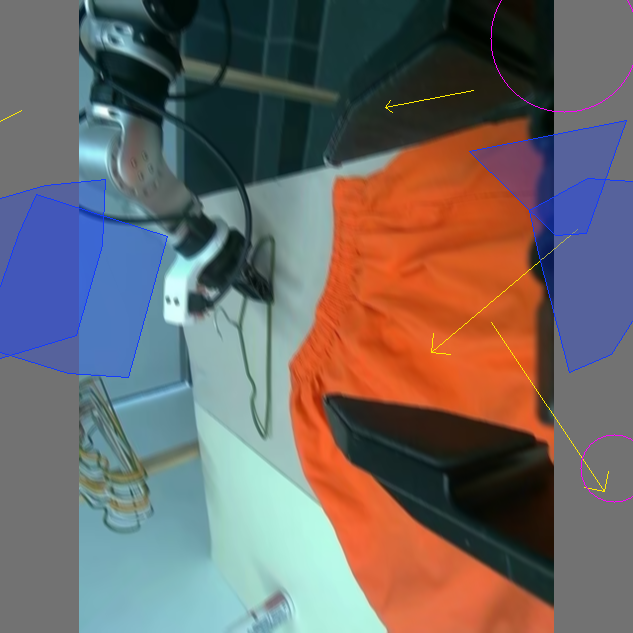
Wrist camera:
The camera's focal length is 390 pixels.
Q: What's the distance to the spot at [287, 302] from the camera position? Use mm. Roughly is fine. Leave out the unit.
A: 463
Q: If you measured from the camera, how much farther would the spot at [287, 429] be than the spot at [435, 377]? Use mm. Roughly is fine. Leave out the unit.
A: 230
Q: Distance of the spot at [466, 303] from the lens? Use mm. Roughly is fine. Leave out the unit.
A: 249
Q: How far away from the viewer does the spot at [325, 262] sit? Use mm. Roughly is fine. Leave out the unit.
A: 390
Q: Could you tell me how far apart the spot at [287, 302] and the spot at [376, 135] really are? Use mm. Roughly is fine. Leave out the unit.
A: 377
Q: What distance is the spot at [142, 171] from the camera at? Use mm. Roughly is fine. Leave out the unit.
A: 330
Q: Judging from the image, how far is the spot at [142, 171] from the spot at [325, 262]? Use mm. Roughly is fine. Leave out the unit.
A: 183
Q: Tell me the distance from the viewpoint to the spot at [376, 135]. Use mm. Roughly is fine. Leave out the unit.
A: 90
